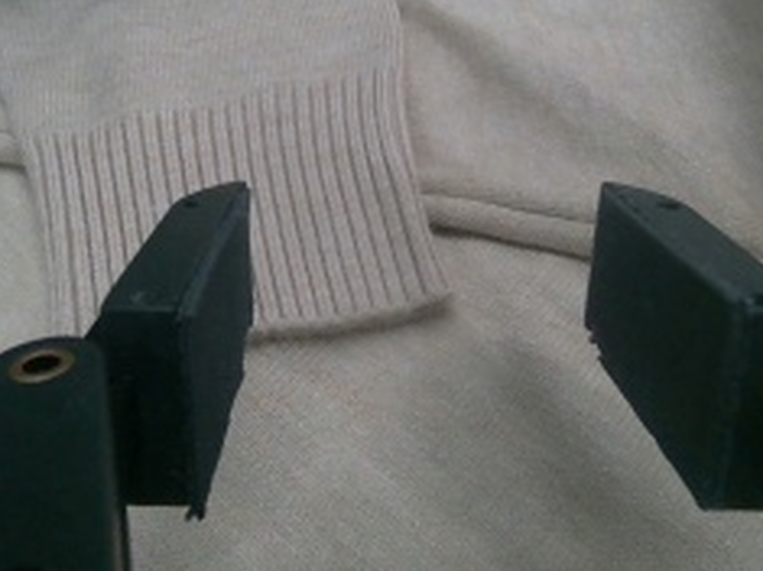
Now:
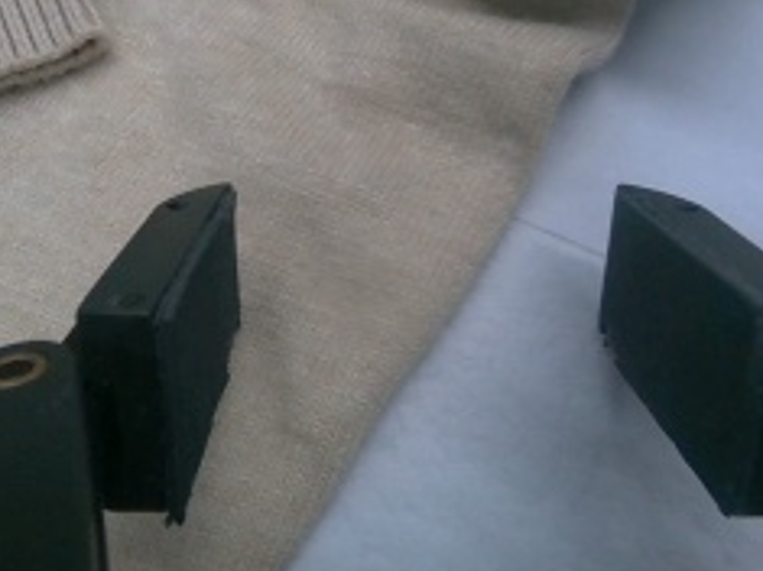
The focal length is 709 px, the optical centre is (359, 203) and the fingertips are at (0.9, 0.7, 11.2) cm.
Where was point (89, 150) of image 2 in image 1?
[428, 413]
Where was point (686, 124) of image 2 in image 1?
out of view
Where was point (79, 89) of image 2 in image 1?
[417, 339]
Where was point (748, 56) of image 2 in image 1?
out of view
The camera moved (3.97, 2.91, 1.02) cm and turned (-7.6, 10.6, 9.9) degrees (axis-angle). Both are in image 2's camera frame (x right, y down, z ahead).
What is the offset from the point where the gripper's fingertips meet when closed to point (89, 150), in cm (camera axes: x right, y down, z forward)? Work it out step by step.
Match in image 1: (428, 413)
Lens distortion: small
With the camera's turn undone = (428, 413) rotated by (7.6, -10.6, -9.9) degrees = (323, 310)
Shift in x = 323 - 89 = 234 px
Pixels from centre = 323 - 359 = -36 px
Depth = (focal length * move right - pixels from centre * move ahead) / shift = (709 * 3.97 - (-36) * 1.02) / 234 = (2814.73 - (-36.72)) / 234 = 2851.45 / 234 = 12.2 cm
Right of the camera = (x - centre x) * depth / focal length = (89 - 359) * 12.2 / 709 = -4.6 cm
Down from the camera = (y - centre y) * depth / focal length = (150 - 203) * 12.2 / 709 = -0.9 cm
From the fingertips = (right, down, depth) - fingertips = (-4.6, -0.9, 12.2) - (0.9, 0.7, 11.2) = (-5.5, -1.6, 1.0) cm
Would the fingertips close on that exact spot? no
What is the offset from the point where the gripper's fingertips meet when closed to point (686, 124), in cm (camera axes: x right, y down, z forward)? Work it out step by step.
Match in image 1: out of view, so can't triangulate
Estimated depth ≈ 12.4 cm
Right of the camera = (x - centre x) * depth / focal length = (686 - 359) * 12.4 / 709 = 5.7 cm
Down from the camera = (y - centre y) * depth / focal length = (124 - 203) * 12.4 / 709 = -1.4 cm
From the fingertips = (right, down, depth) - fingertips = (5.7, -1.4, 12.4) - (0.9, 0.7, 11.2) = (4.8, -2.1, 1.2) cm
Would the fingertips close on that exact spot? no
